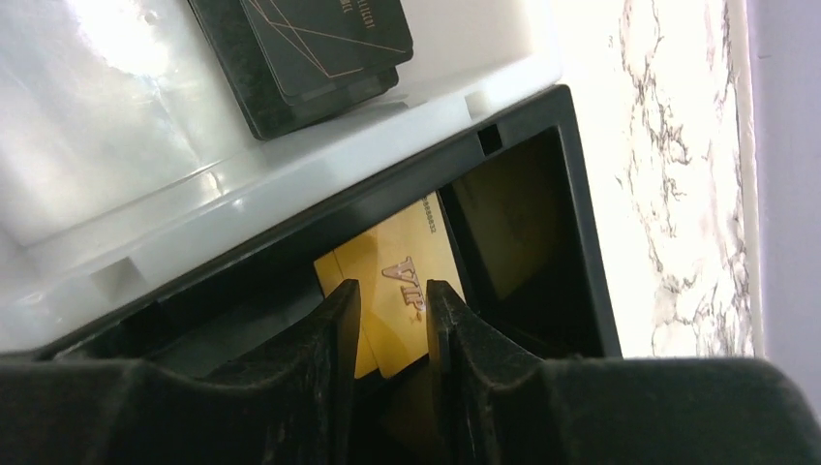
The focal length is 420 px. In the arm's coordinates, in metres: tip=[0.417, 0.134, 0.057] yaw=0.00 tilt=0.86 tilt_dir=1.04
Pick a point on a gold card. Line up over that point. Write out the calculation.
Gold card: at (397, 256)
Where the gripper would land: (354, 267)
Gap right in the picture ≈ 0.021 m
Gap up in the picture ≈ 0.003 m
Picture right, in the arm's axes = (cos(yaw), sin(yaw)) = (cos(0.00), sin(0.00)) = (1.000, 0.000)
Picture up, in the arm's axes = (-sin(yaw), cos(yaw)) = (0.000, 1.000)
Move = gap right · picture right + gap up · picture up = 0.021 · (1.000, 0.000) + 0.003 · (0.000, 1.000) = (0.021, 0.003) m
Goal = tip + move = (0.417, 0.134) + (0.021, 0.003) = (0.438, 0.137) m
Length of the move = √(0.021² + 0.003²) = 0.021 m
Lined up to begin with (within 0.02 m)? 0.021 ≥ 0.02, so no
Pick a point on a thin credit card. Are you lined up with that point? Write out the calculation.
Thin credit card: at (332, 41)
Where the gripper would land: (354, 267)
Gap right in the picture ≈ -0.014 m
Gap up in the picture ≈ 0.085 m
Picture right, in the arm's axes = (cos(yaw), sin(yaw)) = (cos(0.00), sin(0.00)) = (1.000, 0.000)
Picture up, in the arm's axes = (-sin(yaw), cos(yaw)) = (0.000, 1.000)
Move = gap right · picture right + gap up · picture up = -0.014 · (1.000, 0.000) + 0.085 · (0.000, 1.000) = (-0.014, 0.085) m
Goal = tip + move = (0.417, 0.134) + (-0.014, 0.085) = (0.403, 0.219) m
Length of the move = √((-0.014)² + 0.085²) = 0.086 m
Lined up (within 0.02 m)? 0.086 ≥ 0.02, so no
